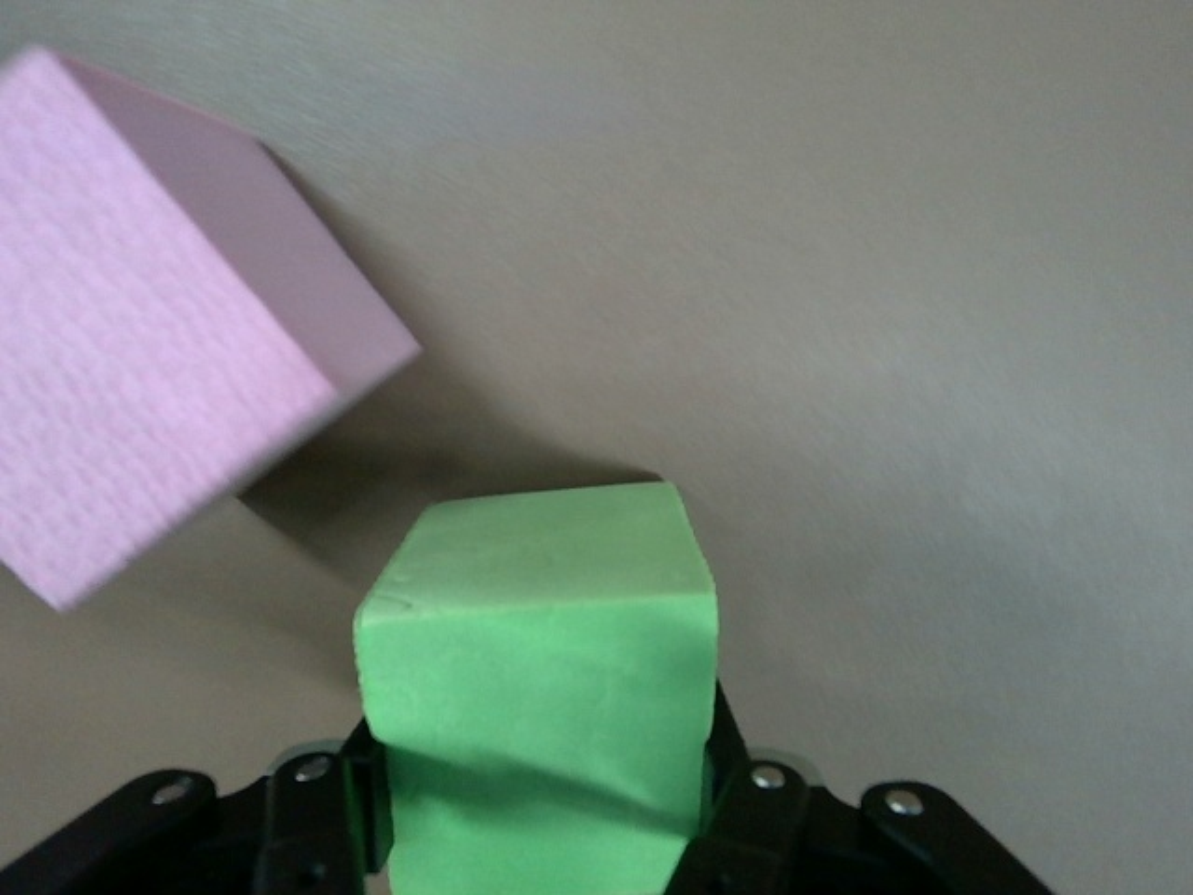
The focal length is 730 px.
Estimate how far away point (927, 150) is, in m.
0.158
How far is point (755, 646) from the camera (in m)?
0.184
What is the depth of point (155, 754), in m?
0.186
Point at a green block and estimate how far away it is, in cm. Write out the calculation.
Pixel: (535, 629)
Edges: (362, 688), (713, 688)
Span in the image = 713 - 362 = 351 px
Real span ≈ 5.6 cm
Distance from the camera = focal length · real span / span in the image = 730 · 5.6 / 351 = 11.6 cm
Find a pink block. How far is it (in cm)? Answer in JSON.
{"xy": [189, 325], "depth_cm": 10.1}
